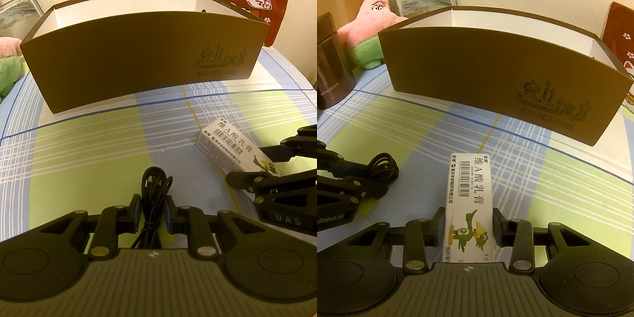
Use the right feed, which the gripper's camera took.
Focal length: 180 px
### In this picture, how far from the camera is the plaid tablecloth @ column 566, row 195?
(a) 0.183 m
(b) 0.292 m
(a)

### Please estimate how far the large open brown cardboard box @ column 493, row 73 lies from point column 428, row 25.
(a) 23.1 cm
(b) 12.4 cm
(a)

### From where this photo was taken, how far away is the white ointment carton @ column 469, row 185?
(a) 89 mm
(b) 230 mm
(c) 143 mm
(c)

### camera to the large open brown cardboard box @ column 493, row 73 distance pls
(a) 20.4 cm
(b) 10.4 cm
(a)

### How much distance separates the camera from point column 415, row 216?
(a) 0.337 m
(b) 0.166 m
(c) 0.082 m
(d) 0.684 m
(b)

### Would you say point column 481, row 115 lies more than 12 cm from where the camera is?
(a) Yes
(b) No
(a)

